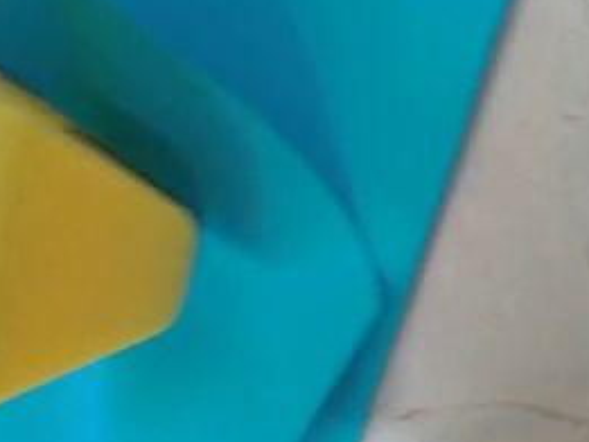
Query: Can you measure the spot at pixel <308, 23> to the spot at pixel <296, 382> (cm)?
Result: approx. 4.8cm
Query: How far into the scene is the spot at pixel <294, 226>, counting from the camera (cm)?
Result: approx. 12.0cm
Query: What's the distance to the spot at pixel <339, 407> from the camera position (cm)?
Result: approx. 11.9cm
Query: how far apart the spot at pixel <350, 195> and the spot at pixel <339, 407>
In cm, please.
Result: approx. 2.8cm
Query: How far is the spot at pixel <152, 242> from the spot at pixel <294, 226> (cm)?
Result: approx. 2.3cm
